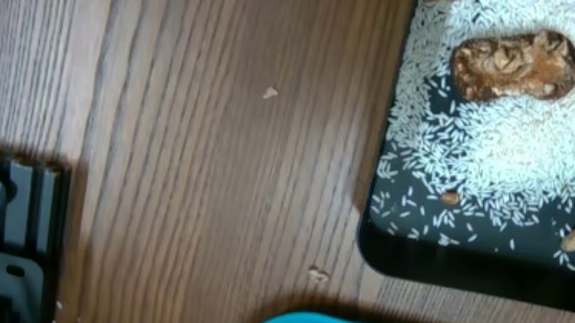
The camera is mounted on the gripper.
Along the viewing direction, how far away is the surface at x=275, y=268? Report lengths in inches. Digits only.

12.6

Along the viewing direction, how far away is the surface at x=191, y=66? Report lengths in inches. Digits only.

11.7

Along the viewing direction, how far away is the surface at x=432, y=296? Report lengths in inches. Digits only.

12.4

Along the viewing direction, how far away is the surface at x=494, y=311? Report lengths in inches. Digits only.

12.3

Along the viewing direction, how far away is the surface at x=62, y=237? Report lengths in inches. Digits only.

12.8

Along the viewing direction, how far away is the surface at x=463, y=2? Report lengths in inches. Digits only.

10.7

